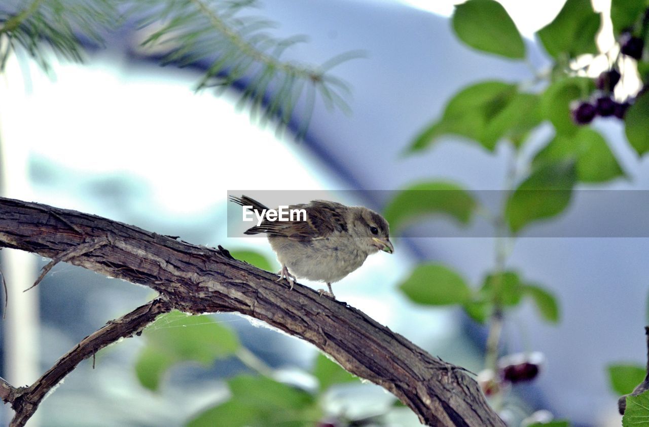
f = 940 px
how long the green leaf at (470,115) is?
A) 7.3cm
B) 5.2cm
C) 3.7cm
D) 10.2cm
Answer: D
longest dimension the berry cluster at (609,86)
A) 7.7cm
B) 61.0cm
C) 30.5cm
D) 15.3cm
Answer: A
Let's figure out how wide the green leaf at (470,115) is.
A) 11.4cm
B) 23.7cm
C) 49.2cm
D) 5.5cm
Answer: D
